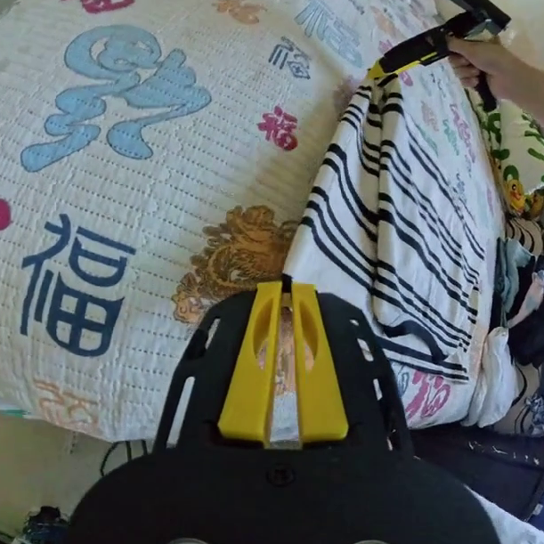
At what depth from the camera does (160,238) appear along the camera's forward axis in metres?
0.17

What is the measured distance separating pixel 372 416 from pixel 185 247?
16.0cm

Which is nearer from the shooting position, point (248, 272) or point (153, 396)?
point (153, 396)

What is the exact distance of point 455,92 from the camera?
60.1cm

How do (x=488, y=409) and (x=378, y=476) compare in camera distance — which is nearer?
(x=378, y=476)

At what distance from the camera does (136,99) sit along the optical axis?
0.16m

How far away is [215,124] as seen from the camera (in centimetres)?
19.0

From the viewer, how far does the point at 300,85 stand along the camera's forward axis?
0.23 m

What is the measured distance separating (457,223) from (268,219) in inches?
16.02

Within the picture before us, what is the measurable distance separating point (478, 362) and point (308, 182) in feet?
2.32

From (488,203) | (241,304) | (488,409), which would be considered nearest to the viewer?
(241,304)

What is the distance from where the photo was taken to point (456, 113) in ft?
1.79

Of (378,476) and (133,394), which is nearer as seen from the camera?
(378,476)

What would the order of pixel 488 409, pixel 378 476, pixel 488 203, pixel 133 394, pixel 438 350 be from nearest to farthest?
pixel 378 476, pixel 133 394, pixel 438 350, pixel 488 409, pixel 488 203

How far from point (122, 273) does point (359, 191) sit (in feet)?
0.76

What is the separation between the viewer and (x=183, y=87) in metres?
0.18

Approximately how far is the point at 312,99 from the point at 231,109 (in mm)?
106

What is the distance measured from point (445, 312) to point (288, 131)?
0.37m

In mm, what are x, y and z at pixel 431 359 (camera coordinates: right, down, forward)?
(261, 143, 344)

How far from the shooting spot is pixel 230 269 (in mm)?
195

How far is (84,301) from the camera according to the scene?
137 mm

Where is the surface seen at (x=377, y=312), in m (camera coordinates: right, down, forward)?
(0.111, 0.043, 0.248)

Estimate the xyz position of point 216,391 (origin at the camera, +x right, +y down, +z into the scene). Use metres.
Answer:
(-0.017, 0.036, 0.071)
